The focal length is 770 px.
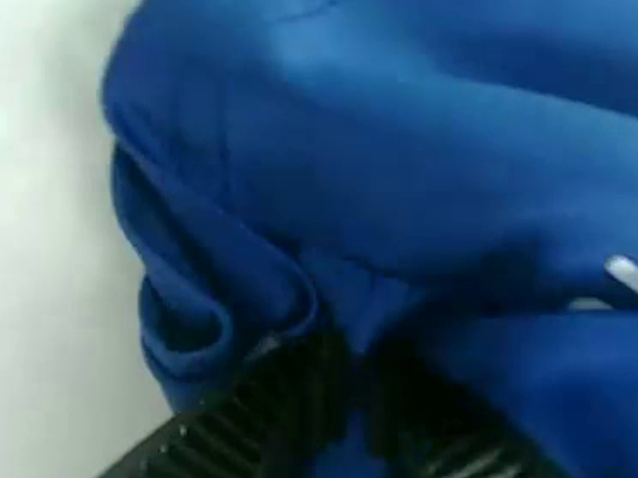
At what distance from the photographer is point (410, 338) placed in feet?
0.409

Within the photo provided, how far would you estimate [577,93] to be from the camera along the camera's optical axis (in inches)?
4.66

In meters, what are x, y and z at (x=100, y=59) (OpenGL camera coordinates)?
(-0.035, 0.029, -0.129)

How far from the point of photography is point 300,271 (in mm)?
125

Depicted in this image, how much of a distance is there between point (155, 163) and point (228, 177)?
0.012 metres

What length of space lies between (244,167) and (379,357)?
1.43 inches

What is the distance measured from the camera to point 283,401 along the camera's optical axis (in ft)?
0.364

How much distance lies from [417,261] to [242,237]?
2.8 cm

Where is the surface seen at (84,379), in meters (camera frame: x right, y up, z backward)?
(-0.038, -0.023, -0.132)

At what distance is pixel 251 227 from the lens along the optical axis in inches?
4.92

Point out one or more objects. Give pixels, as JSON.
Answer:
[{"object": "blue shirt", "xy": [508, 127]}]

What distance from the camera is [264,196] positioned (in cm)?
12.2

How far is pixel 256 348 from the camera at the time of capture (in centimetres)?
12.9

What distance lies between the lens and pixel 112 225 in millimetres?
130
